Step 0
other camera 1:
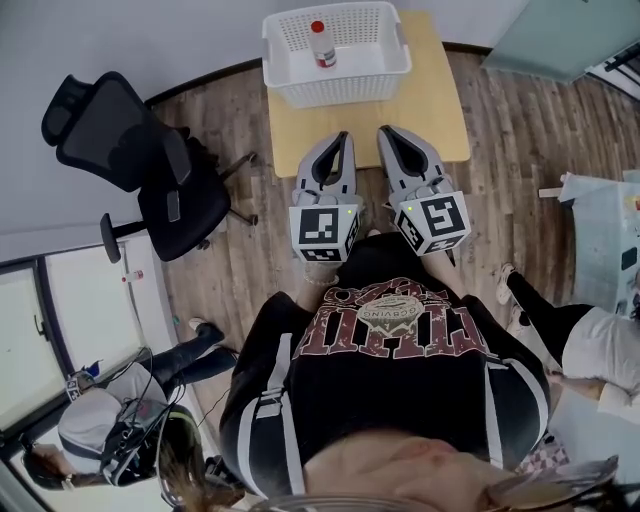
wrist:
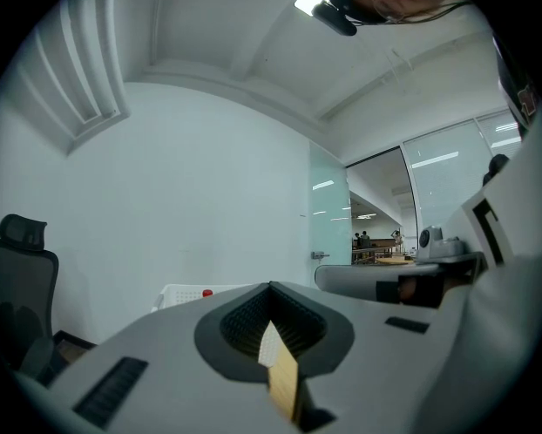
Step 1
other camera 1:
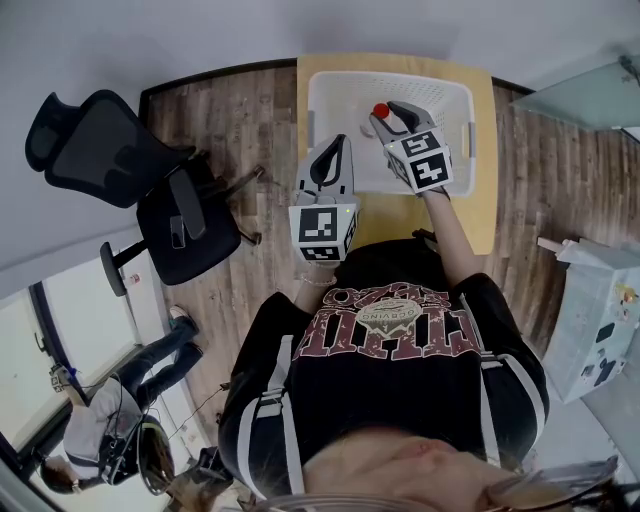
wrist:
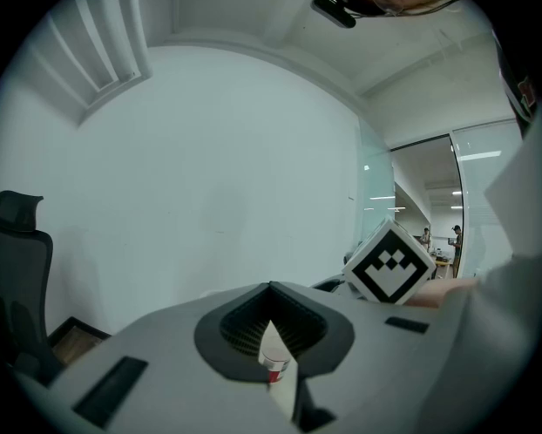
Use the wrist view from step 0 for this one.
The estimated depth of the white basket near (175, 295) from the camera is 36 cm.
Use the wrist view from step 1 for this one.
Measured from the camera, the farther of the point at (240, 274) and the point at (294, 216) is the point at (294, 216).
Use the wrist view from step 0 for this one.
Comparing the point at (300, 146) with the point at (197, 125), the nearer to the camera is the point at (197, 125).
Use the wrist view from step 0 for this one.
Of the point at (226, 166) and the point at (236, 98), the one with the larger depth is the point at (236, 98).
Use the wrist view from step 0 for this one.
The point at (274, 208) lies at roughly 121 cm from the camera.
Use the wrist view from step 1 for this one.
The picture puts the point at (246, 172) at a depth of 74 cm.
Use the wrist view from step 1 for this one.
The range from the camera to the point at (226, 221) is 70 cm.
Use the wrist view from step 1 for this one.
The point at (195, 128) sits 61 cm from the camera.
